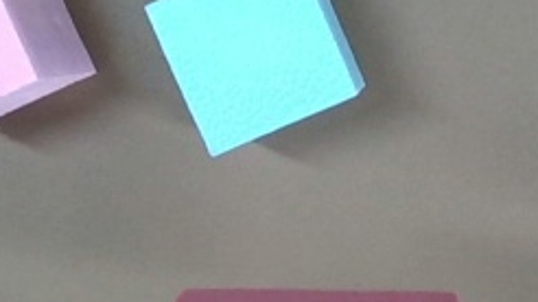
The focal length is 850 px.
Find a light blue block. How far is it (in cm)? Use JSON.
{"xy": [254, 44], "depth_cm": 30.7}
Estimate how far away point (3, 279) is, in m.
0.397
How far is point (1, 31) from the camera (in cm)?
31.4
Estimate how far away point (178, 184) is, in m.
0.383
